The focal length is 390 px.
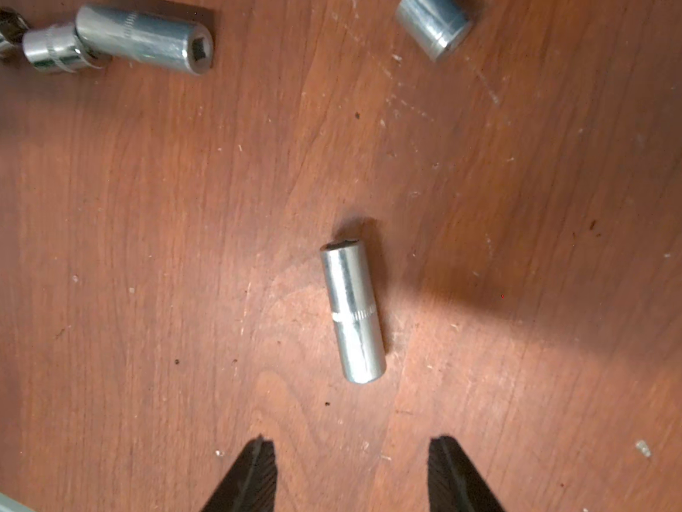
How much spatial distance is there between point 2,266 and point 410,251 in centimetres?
20.4

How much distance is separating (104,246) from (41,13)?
9.4cm

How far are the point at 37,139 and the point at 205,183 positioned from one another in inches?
3.43

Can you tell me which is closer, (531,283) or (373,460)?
(531,283)

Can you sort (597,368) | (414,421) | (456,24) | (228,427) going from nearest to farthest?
(456,24)
(597,368)
(414,421)
(228,427)

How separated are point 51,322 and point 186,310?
0.080 m

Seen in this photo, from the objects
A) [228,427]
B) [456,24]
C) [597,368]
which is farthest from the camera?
[228,427]

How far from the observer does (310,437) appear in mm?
175

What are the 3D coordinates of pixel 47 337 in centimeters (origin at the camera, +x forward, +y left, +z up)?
(20.8, 14.7, -3.8)

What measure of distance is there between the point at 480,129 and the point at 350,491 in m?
0.149

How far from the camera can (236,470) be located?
0.086m

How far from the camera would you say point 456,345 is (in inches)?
5.79

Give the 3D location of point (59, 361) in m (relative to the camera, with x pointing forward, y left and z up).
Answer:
(0.209, 0.142, -0.049)

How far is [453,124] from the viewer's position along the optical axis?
131 millimetres

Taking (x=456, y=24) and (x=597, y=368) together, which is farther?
(x=597, y=368)

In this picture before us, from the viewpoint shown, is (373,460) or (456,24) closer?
(456,24)

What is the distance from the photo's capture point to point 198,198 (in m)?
0.166

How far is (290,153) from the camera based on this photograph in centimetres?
15.0

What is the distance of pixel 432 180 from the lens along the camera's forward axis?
0.449 ft

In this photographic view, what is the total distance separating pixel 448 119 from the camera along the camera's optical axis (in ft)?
0.429

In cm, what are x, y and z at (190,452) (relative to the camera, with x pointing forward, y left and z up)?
(19.6, 7.2, -8.7)

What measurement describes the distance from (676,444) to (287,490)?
0.154 metres

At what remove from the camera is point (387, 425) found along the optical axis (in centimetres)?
16.3
